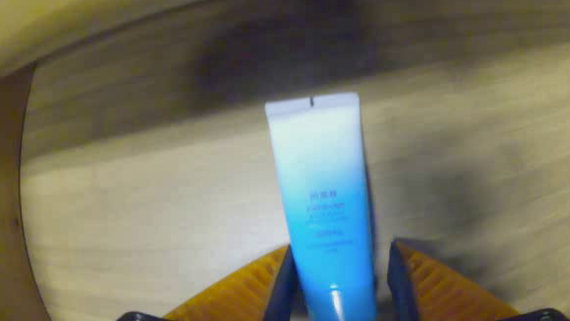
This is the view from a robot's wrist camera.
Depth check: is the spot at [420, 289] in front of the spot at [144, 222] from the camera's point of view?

Yes.

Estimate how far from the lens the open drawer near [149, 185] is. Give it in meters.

0.172 metres.

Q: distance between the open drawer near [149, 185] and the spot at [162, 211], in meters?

0.018 metres.

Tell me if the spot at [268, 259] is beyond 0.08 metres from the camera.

Yes.

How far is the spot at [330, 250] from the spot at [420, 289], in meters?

0.041 metres.

